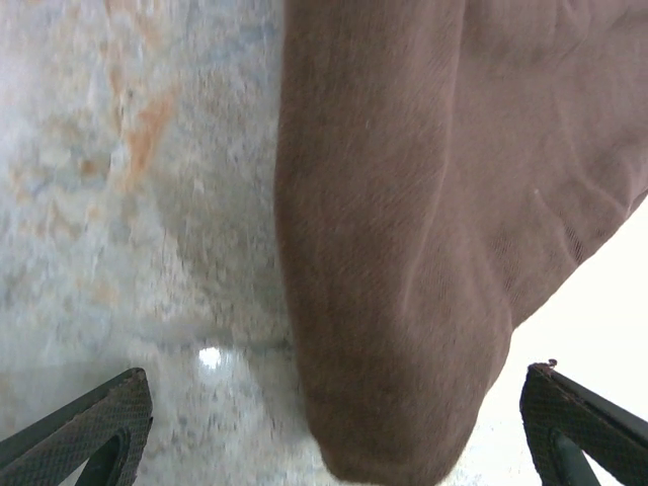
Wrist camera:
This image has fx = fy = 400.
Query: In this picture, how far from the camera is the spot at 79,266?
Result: Its depth is about 9.4 cm.
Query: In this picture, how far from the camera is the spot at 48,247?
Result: Its depth is about 9.1 cm.
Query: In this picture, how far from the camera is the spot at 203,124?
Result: Its depth is about 11.4 cm.
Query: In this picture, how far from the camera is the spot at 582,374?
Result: Its depth is about 24.0 cm.
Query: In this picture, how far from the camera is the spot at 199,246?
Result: Its depth is about 11.1 cm.
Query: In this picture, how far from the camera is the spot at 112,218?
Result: Its depth is about 9.9 cm.
